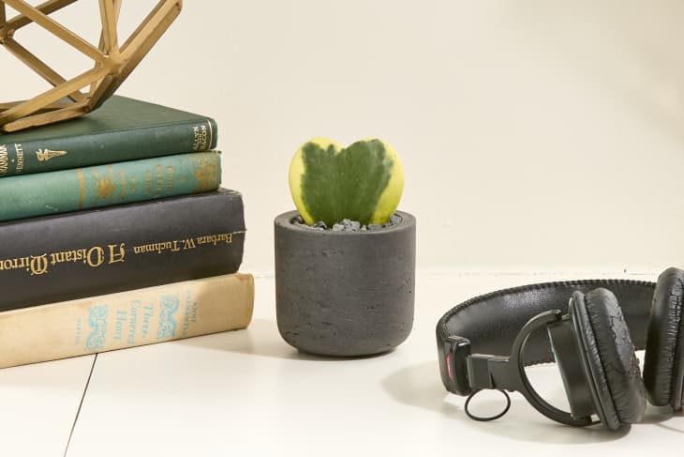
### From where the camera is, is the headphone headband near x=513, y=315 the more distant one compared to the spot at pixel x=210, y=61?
nope

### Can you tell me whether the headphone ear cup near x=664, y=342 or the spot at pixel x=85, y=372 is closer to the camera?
headphone ear cup near x=664, y=342

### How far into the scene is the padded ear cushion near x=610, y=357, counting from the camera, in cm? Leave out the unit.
91

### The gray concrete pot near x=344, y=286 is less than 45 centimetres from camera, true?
nope

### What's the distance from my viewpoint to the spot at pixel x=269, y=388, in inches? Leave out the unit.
41

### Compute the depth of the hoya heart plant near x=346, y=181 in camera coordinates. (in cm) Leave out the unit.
109

